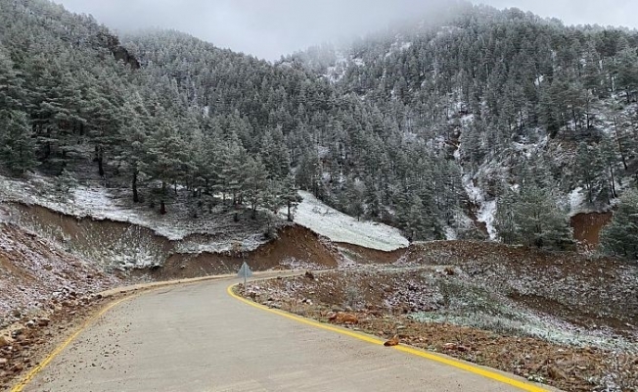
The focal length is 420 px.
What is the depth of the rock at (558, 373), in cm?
508.6
